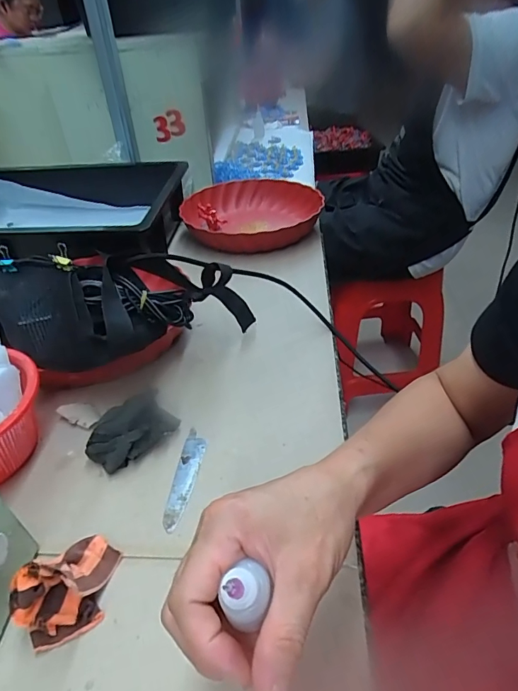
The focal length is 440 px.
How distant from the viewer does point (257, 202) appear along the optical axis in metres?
0.85

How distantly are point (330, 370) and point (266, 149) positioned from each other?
85.7cm

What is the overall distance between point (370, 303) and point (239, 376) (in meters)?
0.74

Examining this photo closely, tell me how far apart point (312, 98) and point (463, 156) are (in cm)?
115.5

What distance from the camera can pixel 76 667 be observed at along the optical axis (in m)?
0.28

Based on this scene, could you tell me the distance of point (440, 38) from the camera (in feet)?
2.52

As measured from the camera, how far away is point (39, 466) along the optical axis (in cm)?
41.3

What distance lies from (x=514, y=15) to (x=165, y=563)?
37.15 inches

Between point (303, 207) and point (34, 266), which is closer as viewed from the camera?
point (34, 266)

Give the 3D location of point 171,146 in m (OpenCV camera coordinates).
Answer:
(-0.173, -0.393, 0.874)

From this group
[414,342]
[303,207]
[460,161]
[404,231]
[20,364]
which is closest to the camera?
[20,364]

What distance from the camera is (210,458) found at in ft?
1.34

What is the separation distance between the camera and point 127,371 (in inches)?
19.70

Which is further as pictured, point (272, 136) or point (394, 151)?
point (272, 136)

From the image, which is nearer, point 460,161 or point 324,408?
point 324,408

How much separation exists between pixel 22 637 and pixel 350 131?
1809 millimetres

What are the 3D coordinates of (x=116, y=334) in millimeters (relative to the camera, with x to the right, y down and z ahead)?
(-130, -10, 403)

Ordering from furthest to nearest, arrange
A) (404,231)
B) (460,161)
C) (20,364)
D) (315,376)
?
1. (404,231)
2. (460,161)
3. (315,376)
4. (20,364)

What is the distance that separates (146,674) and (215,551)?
0.15 meters

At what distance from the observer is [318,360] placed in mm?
513

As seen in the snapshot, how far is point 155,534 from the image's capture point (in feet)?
1.16

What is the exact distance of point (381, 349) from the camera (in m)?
1.66

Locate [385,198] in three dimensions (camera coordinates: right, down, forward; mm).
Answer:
(288, -335, 1006)
